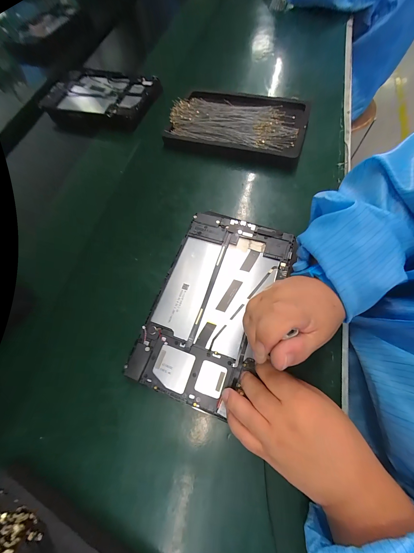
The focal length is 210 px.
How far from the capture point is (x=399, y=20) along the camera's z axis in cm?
53.3

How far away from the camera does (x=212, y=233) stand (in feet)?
0.991

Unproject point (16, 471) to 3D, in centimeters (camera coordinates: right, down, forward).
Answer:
(-19.3, 19.6, 21.1)

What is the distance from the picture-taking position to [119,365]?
26.8 cm

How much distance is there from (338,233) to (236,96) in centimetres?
39.8

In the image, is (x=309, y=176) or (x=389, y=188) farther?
(x=309, y=176)

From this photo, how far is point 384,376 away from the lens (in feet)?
0.641

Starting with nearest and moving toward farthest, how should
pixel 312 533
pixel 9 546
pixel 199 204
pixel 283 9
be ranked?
pixel 312 533 < pixel 9 546 < pixel 199 204 < pixel 283 9

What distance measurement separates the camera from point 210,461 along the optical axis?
21.6cm

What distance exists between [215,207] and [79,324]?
0.870ft

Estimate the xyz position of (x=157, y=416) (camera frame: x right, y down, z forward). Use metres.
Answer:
(-0.056, 0.158, 0.237)

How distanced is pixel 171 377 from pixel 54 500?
150mm

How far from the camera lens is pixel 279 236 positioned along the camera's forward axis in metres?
0.294

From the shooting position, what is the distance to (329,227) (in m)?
0.197

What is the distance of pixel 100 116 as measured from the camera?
444mm

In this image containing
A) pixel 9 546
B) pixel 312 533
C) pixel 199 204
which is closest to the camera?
pixel 312 533

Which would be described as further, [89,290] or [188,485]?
[89,290]

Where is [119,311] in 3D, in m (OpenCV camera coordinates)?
(-0.121, 0.049, 0.291)

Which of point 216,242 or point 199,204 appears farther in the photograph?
point 199,204

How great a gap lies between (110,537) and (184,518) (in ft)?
0.221

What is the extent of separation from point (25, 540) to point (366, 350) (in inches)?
14.63

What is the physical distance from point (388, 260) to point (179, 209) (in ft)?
0.919

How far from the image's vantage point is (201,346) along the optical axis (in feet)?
0.810
